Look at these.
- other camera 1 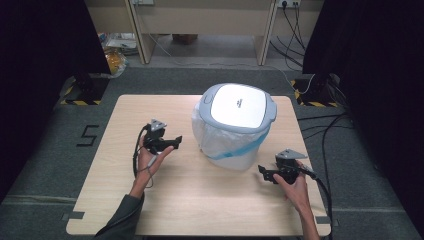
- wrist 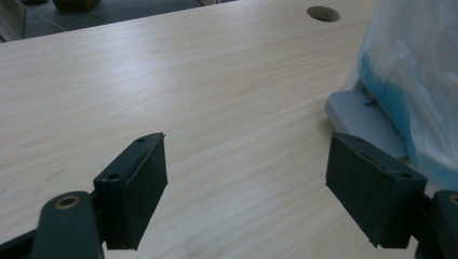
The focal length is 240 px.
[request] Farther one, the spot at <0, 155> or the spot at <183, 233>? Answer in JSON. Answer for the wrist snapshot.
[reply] {"answer": "spot at <0, 155>"}
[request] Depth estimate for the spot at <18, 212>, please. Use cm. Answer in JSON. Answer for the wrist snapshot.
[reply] {"answer_cm": 15.4}
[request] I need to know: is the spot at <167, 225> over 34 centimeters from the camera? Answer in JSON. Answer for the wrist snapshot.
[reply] {"answer": false}
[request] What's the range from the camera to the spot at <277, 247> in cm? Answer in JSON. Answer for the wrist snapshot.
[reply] {"answer_cm": 15.0}
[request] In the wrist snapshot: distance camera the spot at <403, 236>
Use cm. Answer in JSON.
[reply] {"answer_cm": 6.6}
